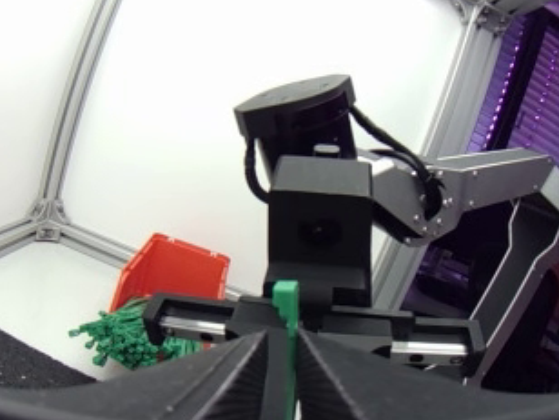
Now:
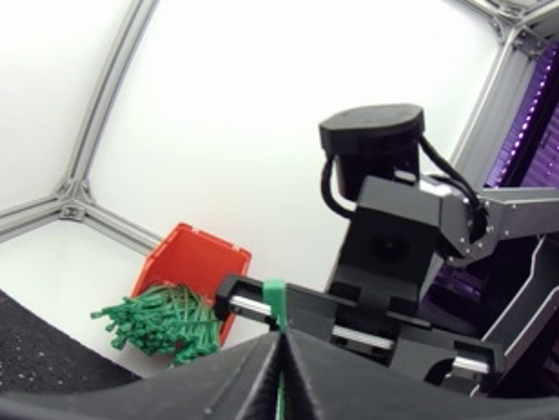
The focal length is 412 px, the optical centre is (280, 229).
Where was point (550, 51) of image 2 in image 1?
[516, 30]
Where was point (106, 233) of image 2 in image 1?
[83, 251]
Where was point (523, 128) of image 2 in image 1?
[496, 110]
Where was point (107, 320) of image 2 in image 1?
[86, 337]
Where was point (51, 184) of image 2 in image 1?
[25, 206]
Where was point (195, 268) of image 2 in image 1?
[172, 277]
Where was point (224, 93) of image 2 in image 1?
[189, 99]
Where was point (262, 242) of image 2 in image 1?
[239, 246]
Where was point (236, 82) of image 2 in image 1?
[200, 87]
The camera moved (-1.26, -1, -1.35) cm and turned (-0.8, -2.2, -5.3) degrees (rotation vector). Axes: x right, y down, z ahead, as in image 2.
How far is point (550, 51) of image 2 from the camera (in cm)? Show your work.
Match in image 1: (516, 30)
Lens distortion: too large to triangulate
Estimated depth ≈ 213.8 cm
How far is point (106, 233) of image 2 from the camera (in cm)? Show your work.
Match in image 1: (83, 251)
Lens distortion: too large to triangulate
Estimated depth ≈ 81.9 cm
